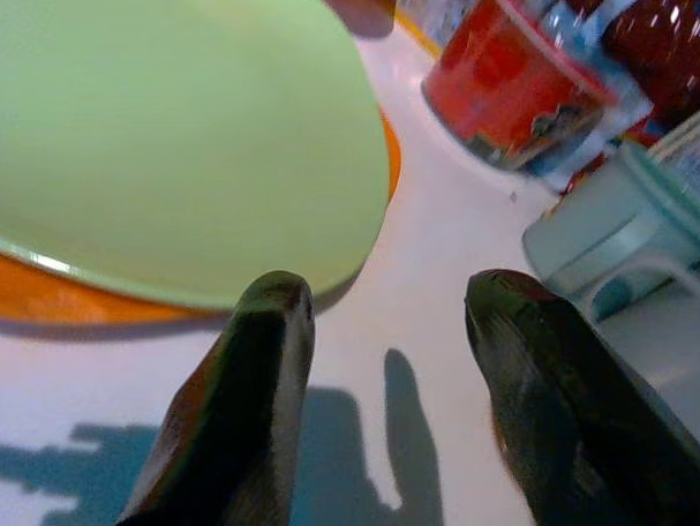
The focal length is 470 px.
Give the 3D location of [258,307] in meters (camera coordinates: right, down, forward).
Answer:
(-0.016, 0.008, 0.083)

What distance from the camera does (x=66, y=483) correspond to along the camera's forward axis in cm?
10.0

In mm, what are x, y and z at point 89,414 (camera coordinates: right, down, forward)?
(-61, 35, 108)

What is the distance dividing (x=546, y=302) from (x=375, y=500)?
9.1cm

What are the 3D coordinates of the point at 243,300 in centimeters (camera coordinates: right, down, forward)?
(-2.1, 0.7, 9.1)

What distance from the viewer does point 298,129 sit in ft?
0.677

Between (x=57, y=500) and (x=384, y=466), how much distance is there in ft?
0.289

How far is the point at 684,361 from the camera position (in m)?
0.223

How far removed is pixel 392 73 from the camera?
0.347m

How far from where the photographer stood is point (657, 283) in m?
0.241

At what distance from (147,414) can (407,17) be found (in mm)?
421

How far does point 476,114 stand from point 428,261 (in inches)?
6.14

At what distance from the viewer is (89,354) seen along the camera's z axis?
0.114m

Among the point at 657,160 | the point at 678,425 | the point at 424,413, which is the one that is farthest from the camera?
the point at 657,160

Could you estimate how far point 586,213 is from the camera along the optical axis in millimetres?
269

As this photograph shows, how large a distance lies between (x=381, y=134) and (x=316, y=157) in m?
0.042

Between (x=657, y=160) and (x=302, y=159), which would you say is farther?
(x=657, y=160)

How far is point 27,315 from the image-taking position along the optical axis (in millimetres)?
102

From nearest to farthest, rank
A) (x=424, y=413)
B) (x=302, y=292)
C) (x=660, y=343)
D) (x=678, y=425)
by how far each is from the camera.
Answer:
(x=678, y=425)
(x=302, y=292)
(x=424, y=413)
(x=660, y=343)

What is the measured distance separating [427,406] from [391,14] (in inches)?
14.88

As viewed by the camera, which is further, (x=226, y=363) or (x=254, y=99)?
(x=254, y=99)

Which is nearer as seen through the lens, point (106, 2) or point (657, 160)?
point (106, 2)

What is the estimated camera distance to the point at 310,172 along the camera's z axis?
0.192 meters
